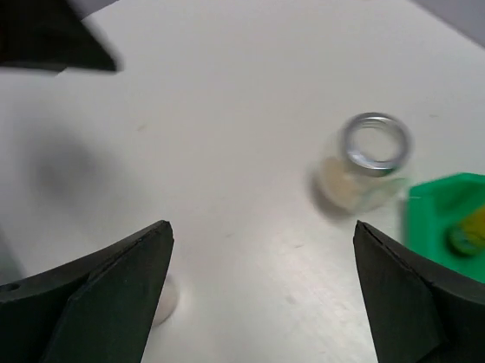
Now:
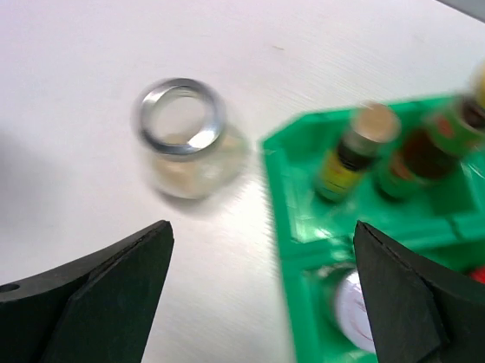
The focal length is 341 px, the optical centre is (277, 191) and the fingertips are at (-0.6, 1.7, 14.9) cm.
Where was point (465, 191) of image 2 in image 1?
out of view
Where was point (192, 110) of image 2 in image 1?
[377, 140]
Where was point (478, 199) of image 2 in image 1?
out of view
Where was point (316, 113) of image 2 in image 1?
[475, 173]
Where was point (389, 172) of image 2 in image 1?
out of view
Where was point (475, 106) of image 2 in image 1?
out of view
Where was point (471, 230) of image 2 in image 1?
out of view
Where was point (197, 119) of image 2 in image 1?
[379, 147]
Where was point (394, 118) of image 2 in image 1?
out of view
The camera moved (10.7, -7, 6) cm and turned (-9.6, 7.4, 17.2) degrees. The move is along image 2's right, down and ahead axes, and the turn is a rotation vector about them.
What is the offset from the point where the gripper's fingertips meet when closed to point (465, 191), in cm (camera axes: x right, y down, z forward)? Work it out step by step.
Match in image 1: out of view, so can't triangulate
Estimated depth ≈ 29.5 cm
Right of the camera ≈ 16.5 cm
Down from the camera ≈ 0.0 cm
From the fingertips = (right, down, depth) - fingertips = (16.5, 0.0, 29.5) - (-0.6, 1.7, 14.9) = (17.1, -1.7, 14.6) cm
Between the fingers? no
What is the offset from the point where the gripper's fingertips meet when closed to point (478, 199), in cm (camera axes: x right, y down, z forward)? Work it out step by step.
Match in image 1: out of view, so can't triangulate
Estimated depth ≈ 28.5 cm
Right of the camera ≈ 17.0 cm
Down from the camera ≈ 0.7 cm
From the fingertips = (right, down, depth) - fingertips = (17.0, 0.7, 28.5) - (-0.6, 1.7, 14.9) = (17.6, -1.0, 13.6) cm
Between the fingers? no
